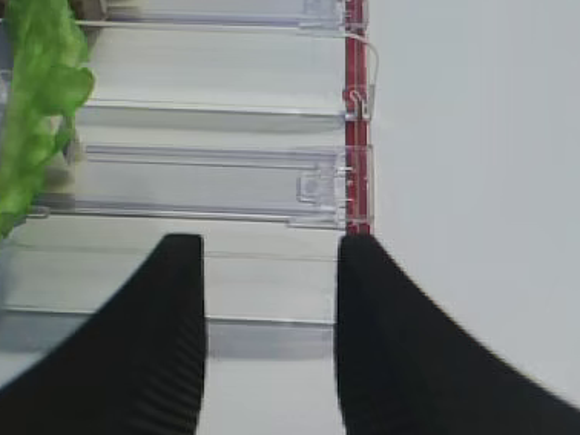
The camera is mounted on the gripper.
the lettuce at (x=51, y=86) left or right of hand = left
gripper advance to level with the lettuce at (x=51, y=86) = 13 cm
